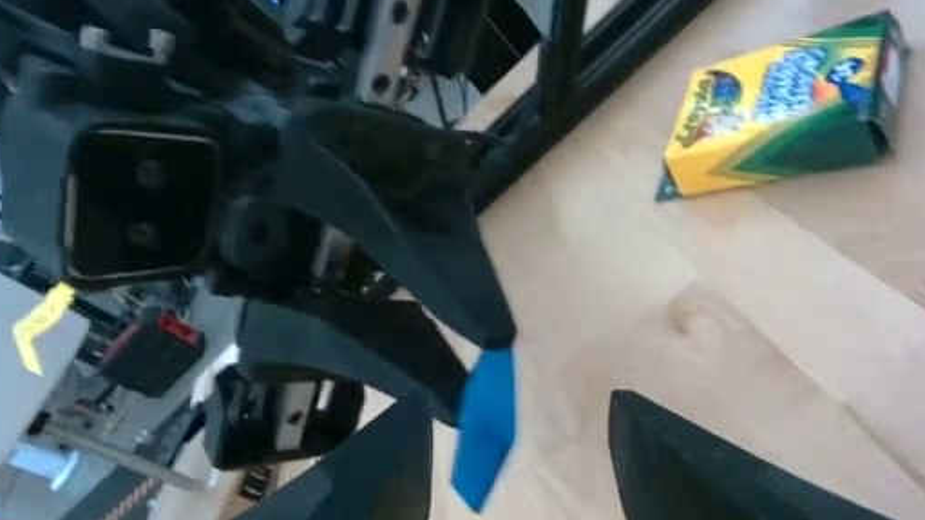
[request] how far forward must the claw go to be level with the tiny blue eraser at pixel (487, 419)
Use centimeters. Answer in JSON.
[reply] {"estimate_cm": 1.0}
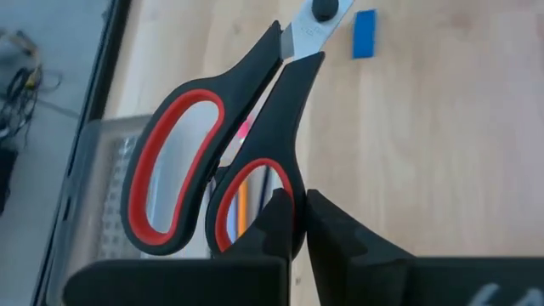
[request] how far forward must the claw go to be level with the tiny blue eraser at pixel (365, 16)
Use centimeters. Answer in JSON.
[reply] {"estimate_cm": 21.0}
